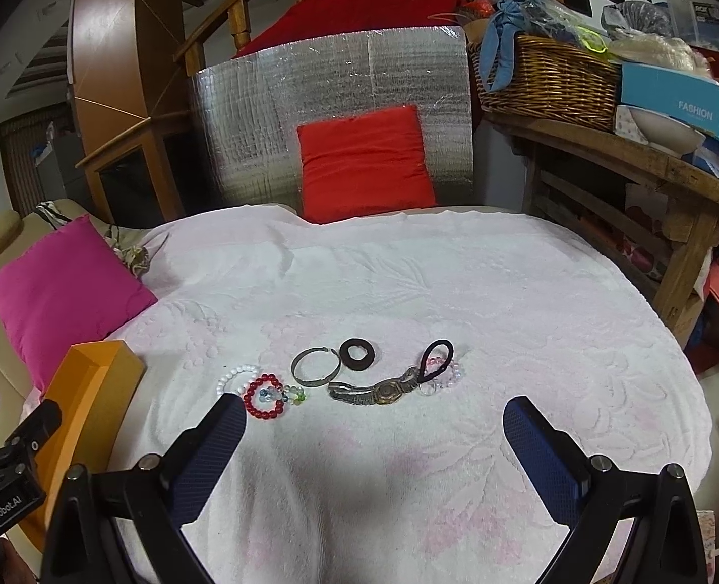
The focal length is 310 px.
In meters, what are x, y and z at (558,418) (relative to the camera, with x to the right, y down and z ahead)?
(0.209, 0.132, 0.257)

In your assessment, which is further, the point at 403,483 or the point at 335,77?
the point at 335,77

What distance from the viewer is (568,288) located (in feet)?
1.399

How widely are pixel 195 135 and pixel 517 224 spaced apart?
114.8 centimetres

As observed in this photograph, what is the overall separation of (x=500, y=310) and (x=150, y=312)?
2.274 feet

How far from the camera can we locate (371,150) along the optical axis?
907 mm

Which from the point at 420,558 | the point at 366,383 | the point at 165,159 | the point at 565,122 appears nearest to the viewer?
the point at 420,558

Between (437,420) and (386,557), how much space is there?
147 mm

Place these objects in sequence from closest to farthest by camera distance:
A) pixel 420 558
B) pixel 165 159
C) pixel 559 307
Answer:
pixel 420 558 < pixel 559 307 < pixel 165 159

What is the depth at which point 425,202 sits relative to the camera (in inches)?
35.76

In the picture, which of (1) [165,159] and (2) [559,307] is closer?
(2) [559,307]

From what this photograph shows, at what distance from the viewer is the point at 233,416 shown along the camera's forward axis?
0.095 m

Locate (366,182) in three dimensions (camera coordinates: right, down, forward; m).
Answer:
(0.019, -0.329, 0.890)

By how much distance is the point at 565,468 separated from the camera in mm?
58

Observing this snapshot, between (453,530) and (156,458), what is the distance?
0.244m

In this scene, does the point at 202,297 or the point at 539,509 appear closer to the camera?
the point at 539,509

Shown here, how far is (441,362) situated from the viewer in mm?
349

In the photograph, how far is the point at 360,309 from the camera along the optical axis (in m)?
0.449

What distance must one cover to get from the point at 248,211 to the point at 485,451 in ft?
2.536

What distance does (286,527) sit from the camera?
0.701ft

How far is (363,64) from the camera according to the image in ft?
2.781

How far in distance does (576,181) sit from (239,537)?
4.034 feet

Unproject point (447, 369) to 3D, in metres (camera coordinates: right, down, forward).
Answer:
(0.102, 0.089, 0.338)
